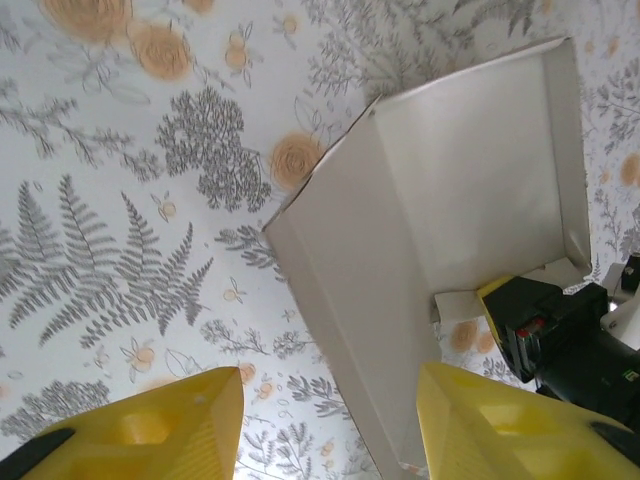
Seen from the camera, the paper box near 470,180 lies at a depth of 30.1 cm.
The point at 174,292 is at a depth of 25.7 cm.
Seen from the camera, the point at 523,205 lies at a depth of 31.0 cm.
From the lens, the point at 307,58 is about 26.0 cm away.
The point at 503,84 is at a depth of 26.8 cm.
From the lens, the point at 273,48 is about 24.8 cm away.
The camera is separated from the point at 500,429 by 7.3 cm.
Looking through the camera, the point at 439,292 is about 35.0 cm away.
